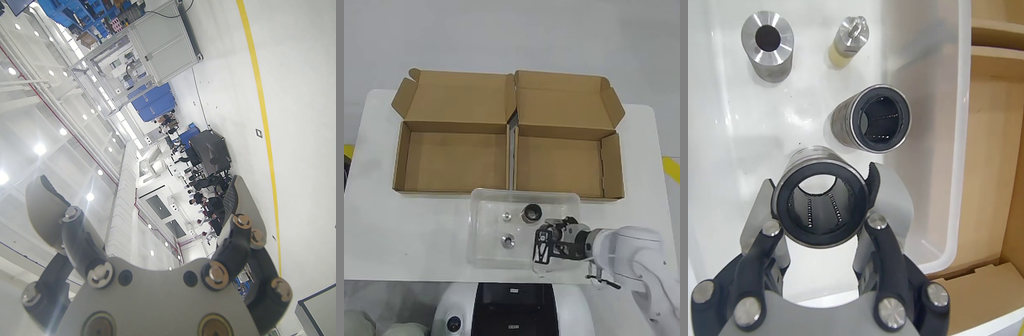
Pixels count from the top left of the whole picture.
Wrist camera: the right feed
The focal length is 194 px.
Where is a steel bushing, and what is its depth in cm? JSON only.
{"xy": [769, 50], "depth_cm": 14.3}
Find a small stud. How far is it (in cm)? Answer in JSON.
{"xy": [851, 37], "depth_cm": 15.1}
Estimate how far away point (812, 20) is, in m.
0.18
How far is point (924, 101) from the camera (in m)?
0.16
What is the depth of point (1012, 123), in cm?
25.6
